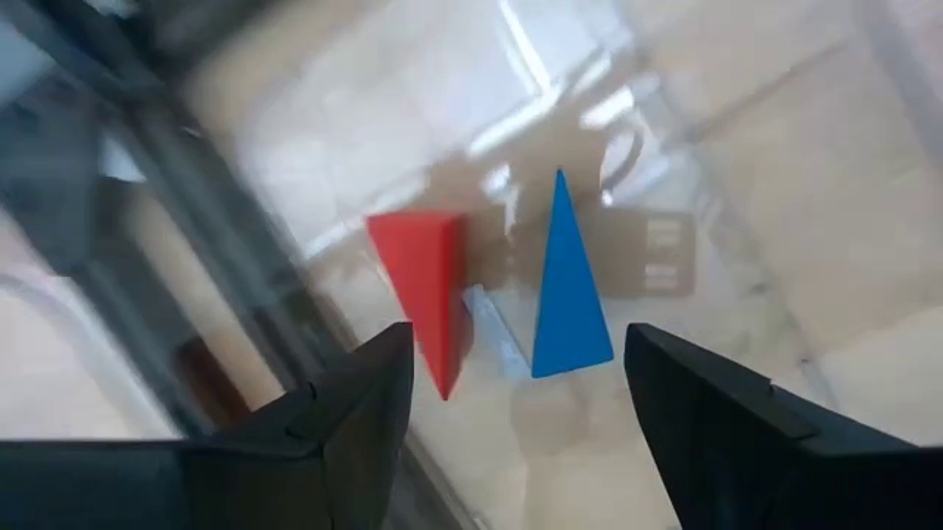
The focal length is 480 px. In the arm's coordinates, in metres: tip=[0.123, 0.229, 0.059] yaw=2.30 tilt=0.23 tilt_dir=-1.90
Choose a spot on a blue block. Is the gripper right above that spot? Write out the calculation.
Blue block: at (570, 340)
Going straight down, the gripper lands at: (524, 293)
Offset right in the image ≈ 0.015 m
Offset up in the image ≈ -0.008 m
Image right, in the arm's axes = (cos(yaw), sin(yaw)) = (cos(2.30), sin(2.30)) = (-0.666, 0.746)
Image up, in the arm's axes = (-sin(yaw), cos(yaw)) = (-0.746, -0.666)
Move = offset right × image right + offset up × image up = 0.015 × (-0.666, 0.746) + (-0.008) × (-0.746, -0.666) = (-0.004, 0.017) m
Goal = tip + move = (0.123, 0.229) + (-0.004, 0.017) = (0.119, 0.246) m
Length of the move = √((-0.004)² + 0.017²) = 0.017 m
Lined up (within 0.02 m)? 0.017 < 0.02, so yes
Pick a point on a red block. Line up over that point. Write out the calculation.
Red block: at (417, 237)
Going straight down, the gripper lands at: (524, 293)
Offset right in the image ≈ -0.031 m
Offset up in the image ≈ 0.024 m
Image right, in the arm's axes = (cos(yaw), sin(yaw)) = (cos(2.30), sin(2.30)) = (-0.666, 0.746)
Image up, in the arm's axes = (-sin(yaw), cos(yaw)) = (-0.746, -0.666)
Move = offset right × image right + offset up × image up = -0.031 × (-0.666, 0.746) + 0.024 × (-0.746, -0.666) = (0.003, -0.039) m
Goal = tip + move = (0.123, 0.229) + (0.003, -0.039) = (0.126, 0.190) m
Length of the move = √(0.003² + (-0.039)²) = 0.039 m
Already lined up (within 0.02 m)? 0.039 ≥ 0.02, so no
